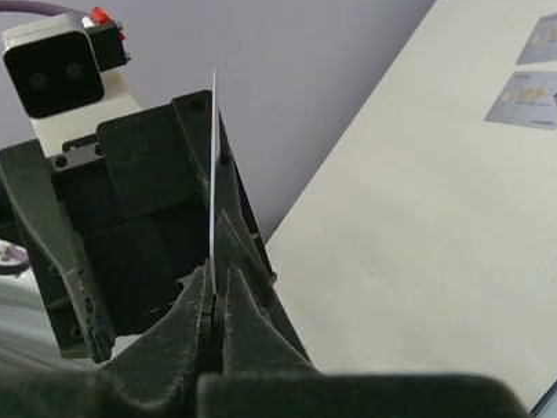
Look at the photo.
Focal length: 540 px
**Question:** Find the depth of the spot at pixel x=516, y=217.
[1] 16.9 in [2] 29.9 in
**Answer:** [1] 16.9 in

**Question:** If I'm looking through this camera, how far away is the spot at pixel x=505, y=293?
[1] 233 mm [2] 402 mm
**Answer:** [2] 402 mm

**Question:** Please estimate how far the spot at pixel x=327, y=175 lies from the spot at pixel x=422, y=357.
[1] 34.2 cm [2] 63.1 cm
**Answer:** [1] 34.2 cm

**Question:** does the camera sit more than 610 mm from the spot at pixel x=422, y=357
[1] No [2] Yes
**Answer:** [1] No

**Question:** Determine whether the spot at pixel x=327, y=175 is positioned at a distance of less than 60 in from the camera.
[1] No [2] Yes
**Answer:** [2] Yes

